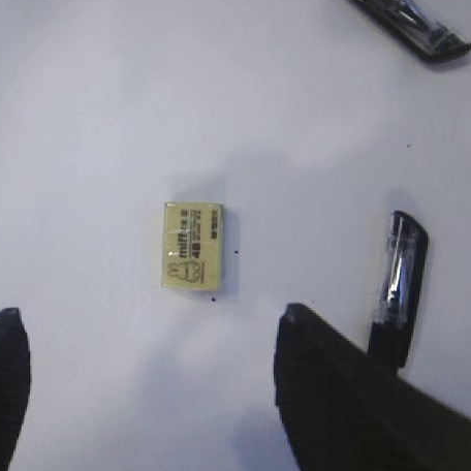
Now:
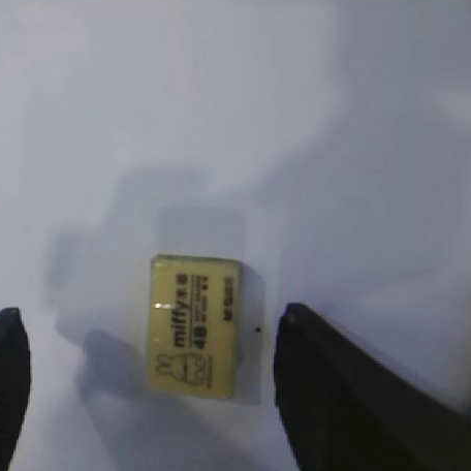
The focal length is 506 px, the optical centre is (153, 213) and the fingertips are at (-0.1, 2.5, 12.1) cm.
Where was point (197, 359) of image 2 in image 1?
[194, 265]
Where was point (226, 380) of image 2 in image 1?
[213, 278]
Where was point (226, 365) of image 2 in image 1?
[213, 267]
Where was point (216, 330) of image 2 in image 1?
[206, 244]
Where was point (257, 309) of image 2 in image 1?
[235, 237]
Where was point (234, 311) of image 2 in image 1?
[217, 233]
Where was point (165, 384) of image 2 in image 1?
[174, 282]
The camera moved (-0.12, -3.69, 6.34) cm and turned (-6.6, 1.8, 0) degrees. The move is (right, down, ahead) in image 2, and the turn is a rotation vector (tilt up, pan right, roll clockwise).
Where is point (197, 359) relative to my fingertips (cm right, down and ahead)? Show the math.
Same point in image 1: (194, 265)
Lens distortion: small
With the camera's turn undone = (194, 265) rotated by (6.6, -1.8, 0) degrees = (178, 206)
Disparity in y = 206 − 359 = -153 px
Pixels from centre = 206 − 213 = -7 px
Depth = (focal length × move down − pixels from centre × move ahead) ÷ disparity = (506 × (-3.69) − (-7) × 6.34) ÷ (-153) = (-1867.14 − (-44.38)) ÷ (-153) = -1822.76 ÷ (-153) = 11.9 cm
Right of the camera = (x − centre x) × depth ÷ focal length = (197 − 153) × 11.9 ÷ 506 = 1.0 cm
Down from the camera = (y − centre y) × depth ÷ focal length = (359 − 213) × 11.9 ÷ 506 = 3.4 cm
Offset = (right, down, depth) − fingertips = (1.0, 3.4, 11.9) − (-0.1, 2.5, 12.1) = (1.1, 0.9, -0.2) cm
Would the fingertips close on that exact spot? yes
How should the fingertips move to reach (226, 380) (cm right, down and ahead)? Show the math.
Same point in image 1: (213, 278)
Lens distortion: small
With the camera's turn undone = (213, 278) rotated by (6.6, -1.8, 0) degrees = (197, 219)
Disparity in y = 219 − 380 = -161 px
Pixels from centre = 219 − 213 = 6 px
Depth = (focal length × move down − pixels from centre × move ahead) ÷ disparity = (506 × (-3.69) − 6 × 6.34) ÷ (-161) = (-1867.14 − 38.04) ÷ (-161) = -1905.18 ÷ (-161) = 11.8 cm
Right of the camera = (x − centre x) × depth ÷ focal length = (226 − 153) × 11.8 ÷ 506 = 1.7 cm
Down from the camera = (y − centre y) × depth ÷ focal length = (380 − 213) × 11.8 ÷ 506 = 3.9 cm
Offset = (right, down, depth) − fingertips = (1.7, 3.9, 11.8) − (-0.1, 2.5, 12.1) = (1.8, 1.4, -0.3) cm
Would the fingertips close on that exact spot? maybe
